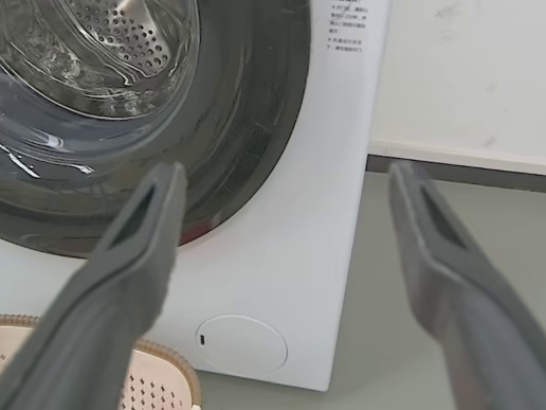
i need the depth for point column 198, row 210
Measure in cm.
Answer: Looks like 50.0cm.
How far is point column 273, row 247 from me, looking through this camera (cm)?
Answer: It's 56.5cm away.
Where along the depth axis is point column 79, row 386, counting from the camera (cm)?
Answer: Point column 79, row 386 sits about 7.3cm away.
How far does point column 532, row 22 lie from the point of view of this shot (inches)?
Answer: The camera is 37.0in from point column 532, row 22.
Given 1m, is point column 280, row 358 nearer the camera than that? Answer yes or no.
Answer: Yes
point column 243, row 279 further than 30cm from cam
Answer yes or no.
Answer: Yes
